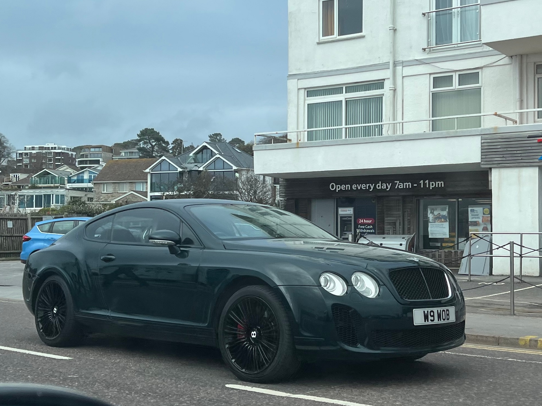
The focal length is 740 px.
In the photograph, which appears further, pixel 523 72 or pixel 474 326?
pixel 523 72

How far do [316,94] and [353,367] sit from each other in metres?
19.7

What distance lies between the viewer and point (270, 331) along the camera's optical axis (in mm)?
5748

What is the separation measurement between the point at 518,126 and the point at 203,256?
1562 cm

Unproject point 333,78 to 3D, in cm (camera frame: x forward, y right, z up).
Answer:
(2504, 210, 421)

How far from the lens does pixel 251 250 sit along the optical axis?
616cm

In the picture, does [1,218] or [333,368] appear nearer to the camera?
[333,368]

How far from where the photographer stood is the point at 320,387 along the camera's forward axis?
226 inches

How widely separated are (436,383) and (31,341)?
15.3 feet

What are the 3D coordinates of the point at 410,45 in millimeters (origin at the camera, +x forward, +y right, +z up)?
(23491, 4438, 4992)

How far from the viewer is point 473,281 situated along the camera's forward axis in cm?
1701

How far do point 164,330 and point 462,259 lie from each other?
36.7 feet

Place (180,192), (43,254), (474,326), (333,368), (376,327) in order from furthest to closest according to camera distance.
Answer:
(180,192) → (474,326) → (43,254) → (333,368) → (376,327)

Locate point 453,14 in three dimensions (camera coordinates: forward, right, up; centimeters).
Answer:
(2289, 565, 586)

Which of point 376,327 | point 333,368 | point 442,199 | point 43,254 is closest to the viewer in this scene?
point 376,327

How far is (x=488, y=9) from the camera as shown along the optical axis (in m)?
20.1

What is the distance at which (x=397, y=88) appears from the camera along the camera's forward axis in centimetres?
2370

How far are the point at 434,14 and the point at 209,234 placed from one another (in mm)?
18595

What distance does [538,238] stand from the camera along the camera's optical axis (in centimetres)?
1724

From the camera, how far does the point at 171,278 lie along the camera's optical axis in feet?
21.4

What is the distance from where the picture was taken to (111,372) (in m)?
6.43

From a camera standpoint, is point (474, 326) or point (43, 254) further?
point (474, 326)

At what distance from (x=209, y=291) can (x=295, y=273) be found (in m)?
0.90
